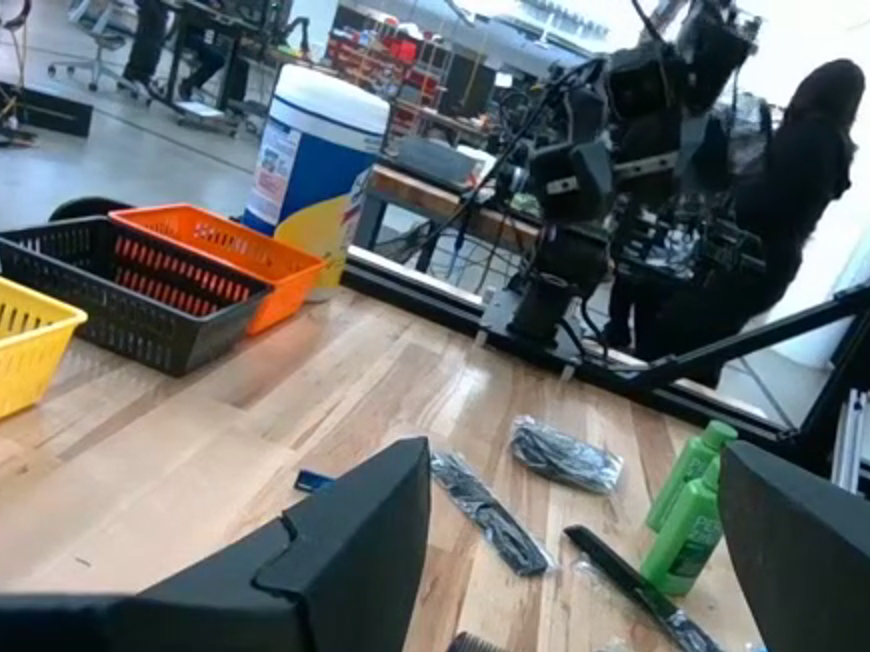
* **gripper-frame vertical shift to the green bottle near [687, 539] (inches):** 8 down
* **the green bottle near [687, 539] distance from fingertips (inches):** 13
